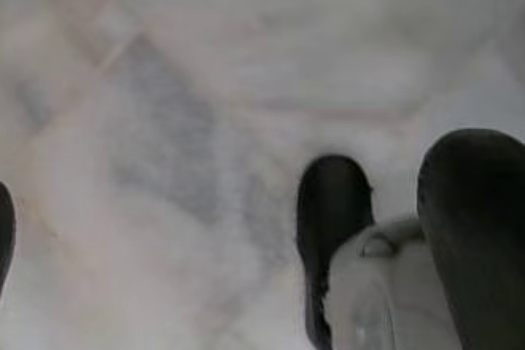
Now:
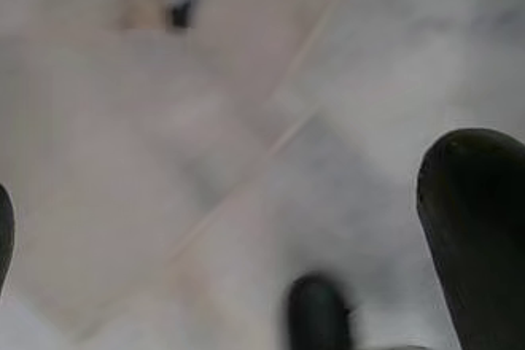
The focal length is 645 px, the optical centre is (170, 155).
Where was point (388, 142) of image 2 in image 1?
[211, 61]
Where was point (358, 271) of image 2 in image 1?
[182, 187]
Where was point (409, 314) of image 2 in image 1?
[231, 228]
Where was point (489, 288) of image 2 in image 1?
on the gripper
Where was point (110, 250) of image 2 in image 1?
out of view
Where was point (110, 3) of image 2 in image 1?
out of view
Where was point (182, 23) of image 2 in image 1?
out of view
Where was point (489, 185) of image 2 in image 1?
on the gripper
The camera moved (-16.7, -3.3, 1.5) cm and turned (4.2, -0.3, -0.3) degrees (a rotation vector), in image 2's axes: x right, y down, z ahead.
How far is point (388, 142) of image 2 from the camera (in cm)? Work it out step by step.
Match in image 1: (211, 61)
Lens distortion: small
Without the rotation = (211, 61) rotated by (-4.2, 0.3, 0.3) degrees = (214, 109)
Parallax in x = 214 − 388 = -174 px
Pixels from centre = 214 − 170 = 44 px
Depth = (focal length × move right − pixels from centre × move ahead) / parallax = (645 × (-16.7) − 44 × 1.5) / (-174) = (-10771.5 − 66) / (-174) = -10837.5 / (-174) = 62.3 cm
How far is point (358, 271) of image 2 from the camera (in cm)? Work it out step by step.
Match in image 1: (182, 187)
Lens distortion: small
Without the rotation = (182, 187) rotated by (-4.2, 0.3, 0.3) degrees = (185, 235)
Parallax in x = 185 − 358 = -173 px
Pixels from centre = 185 − 170 = 15 px
Depth = (focal length × move right − pixels from centre × move ahead) / parallax = (645 × (-16.7) − 15 × 1.5) / (-173) = (-10771.5 − 22.5) / (-173) = -10794 / (-173) = 62.4 cm
